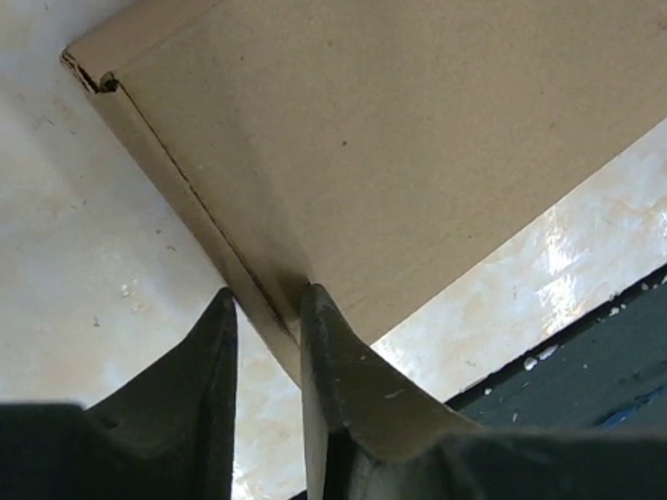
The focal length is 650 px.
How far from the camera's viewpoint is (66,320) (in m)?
0.178

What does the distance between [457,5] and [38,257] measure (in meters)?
0.123

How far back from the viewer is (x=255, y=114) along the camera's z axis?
12.5 cm

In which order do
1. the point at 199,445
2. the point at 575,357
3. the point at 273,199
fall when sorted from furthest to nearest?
the point at 575,357
the point at 273,199
the point at 199,445

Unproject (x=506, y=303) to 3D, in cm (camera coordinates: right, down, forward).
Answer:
(6.7, 2.1, 26.1)

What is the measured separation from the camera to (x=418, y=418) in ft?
0.256

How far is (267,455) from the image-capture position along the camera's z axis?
9.26 inches

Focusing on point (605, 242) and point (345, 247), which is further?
point (605, 242)

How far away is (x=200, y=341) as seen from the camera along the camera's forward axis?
0.107 metres

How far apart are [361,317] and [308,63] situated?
0.064 meters

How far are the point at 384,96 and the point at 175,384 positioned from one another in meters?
0.078

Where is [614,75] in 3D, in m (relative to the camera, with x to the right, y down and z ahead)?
(0.070, -0.044, 0.167)

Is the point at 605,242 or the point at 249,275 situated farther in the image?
the point at 605,242

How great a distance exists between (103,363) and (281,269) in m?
0.080

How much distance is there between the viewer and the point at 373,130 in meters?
0.139

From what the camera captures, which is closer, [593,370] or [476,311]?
[476,311]

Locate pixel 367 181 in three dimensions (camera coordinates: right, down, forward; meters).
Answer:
(0.007, -0.015, 0.143)

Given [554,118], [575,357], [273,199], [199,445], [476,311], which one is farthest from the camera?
[575,357]

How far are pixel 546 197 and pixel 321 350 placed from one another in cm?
9.5

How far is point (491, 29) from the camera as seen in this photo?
143 mm

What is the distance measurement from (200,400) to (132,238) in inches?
4.16

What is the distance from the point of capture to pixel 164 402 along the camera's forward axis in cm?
8.1

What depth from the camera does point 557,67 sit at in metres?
0.157
